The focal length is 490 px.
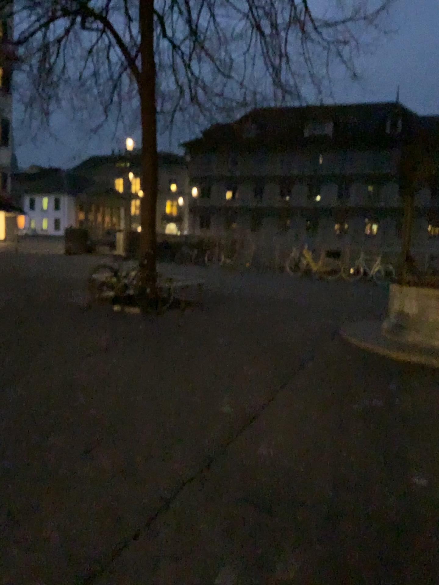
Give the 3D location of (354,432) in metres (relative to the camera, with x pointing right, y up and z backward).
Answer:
(0.95, -1.02, -3.44)

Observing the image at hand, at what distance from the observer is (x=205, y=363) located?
4938mm

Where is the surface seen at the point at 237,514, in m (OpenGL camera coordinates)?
(0.09, -1.08, -2.33)

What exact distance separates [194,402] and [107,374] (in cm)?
92

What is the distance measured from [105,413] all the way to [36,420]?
1.49 ft

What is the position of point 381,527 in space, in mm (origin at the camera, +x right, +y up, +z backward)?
(765, -1134, -2305)

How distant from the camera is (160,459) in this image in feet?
9.27

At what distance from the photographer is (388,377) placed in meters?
4.96

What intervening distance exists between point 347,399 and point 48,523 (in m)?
2.71

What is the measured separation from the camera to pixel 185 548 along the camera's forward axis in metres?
2.06

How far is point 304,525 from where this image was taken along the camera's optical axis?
226 centimetres

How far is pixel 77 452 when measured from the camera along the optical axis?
282 cm

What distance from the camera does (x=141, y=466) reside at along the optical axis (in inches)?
107

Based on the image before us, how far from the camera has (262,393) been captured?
420cm

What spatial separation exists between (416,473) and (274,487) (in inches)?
36.1

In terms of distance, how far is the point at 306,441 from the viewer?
127 inches
